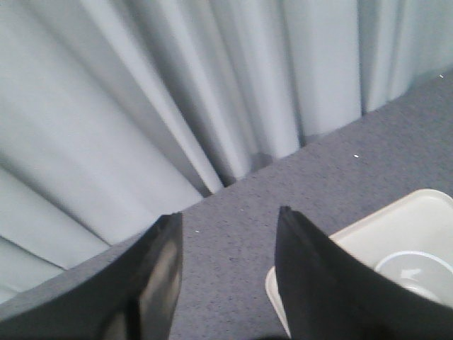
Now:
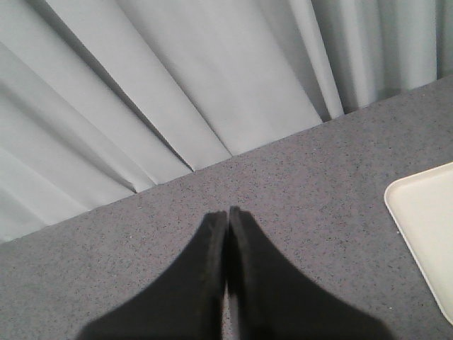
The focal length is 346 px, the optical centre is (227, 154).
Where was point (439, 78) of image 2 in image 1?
[302, 146]
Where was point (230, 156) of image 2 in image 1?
[108, 246]
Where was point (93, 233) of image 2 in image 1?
out of view
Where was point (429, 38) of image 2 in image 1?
[288, 116]
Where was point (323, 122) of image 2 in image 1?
[204, 198]
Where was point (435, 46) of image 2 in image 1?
[295, 121]
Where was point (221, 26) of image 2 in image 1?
[72, 125]
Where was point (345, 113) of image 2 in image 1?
[224, 186]
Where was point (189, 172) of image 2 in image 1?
[60, 272]
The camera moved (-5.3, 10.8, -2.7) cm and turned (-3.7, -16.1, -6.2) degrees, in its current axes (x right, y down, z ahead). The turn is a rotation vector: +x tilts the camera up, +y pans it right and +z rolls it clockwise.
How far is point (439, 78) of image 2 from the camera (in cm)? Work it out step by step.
In image 1: (302, 146)
Lens distortion: small
Without the rotation = (302, 146) rotated by (3.7, 16.1, 6.2) degrees = (416, 136)
Disparity in y = 136 - 78 = 58 px
Pixels from centre = 136 - 154 = -18 px
Depth = (focal length * move down - pixels from centre * move ahead) / disparity = (346 * 10.8 - (-18) * (-2.7)) / 58 = (3736.8 - 48.6) / 58 = 3688.2 / 58 = 63.6 cm
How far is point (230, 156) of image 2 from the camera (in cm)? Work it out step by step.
In image 1: (108, 246)
Lens distortion: small
Without the rotation = (108, 246) rotated by (3.7, 16.1, 6.2) degrees = (203, 211)
Disparity in y = 211 - 156 = 55 px
Pixels from centre = 211 - 154 = 57 px
Depth = (focal length * move down - pixels from centre * move ahead) / disparity = (346 * 10.8 - 57 * (-2.7)) / 55 = (3736.8 - (-153.9)) / 55 = 3890.7 / 55 = 70.7 cm
